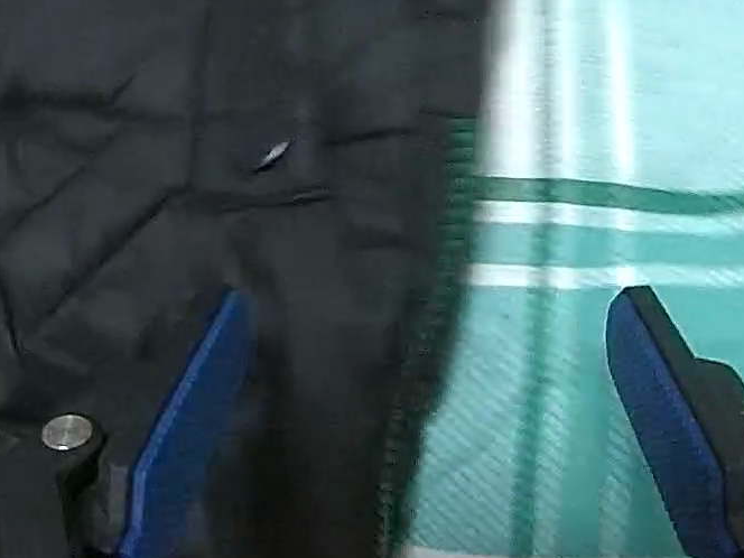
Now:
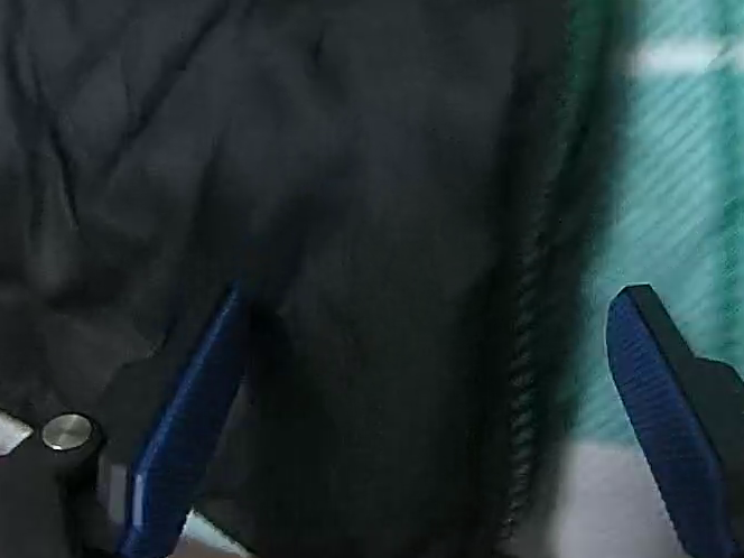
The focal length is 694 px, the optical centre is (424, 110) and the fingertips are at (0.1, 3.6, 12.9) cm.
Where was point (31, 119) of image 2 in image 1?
out of view
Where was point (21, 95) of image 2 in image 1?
out of view
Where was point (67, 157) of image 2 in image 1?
[9, 297]
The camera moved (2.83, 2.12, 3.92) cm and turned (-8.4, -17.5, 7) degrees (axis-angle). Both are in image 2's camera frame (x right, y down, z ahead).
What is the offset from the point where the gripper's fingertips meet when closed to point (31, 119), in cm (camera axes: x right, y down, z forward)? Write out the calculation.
Match in image 1: out of view, so can't triangulate
Depth by eye ~ 14.4 cm
Right of the camera ~ -9.2 cm
Down from the camera ~ 0.2 cm
From the fingertips = (right, down, depth) - fingertips = (-9.2, 0.2, 14.4) - (0.1, 3.6, 12.9) = (-9.3, -3.4, 1.5) cm
Would the fingertips close on that exact spot? no
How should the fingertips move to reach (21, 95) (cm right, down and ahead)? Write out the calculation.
Match in image 1: out of view, so can't triangulate
Depth by eye ~ 14.7 cm
Right of the camera ~ -9.7 cm
Down from the camera ~ -0.4 cm
From the fingertips = (right, down, depth) - fingertips = (-9.7, -0.4, 14.7) - (0.1, 3.6, 12.9) = (-9.8, -4.0, 1.8) cm
Would the fingertips close on that exact spot? no
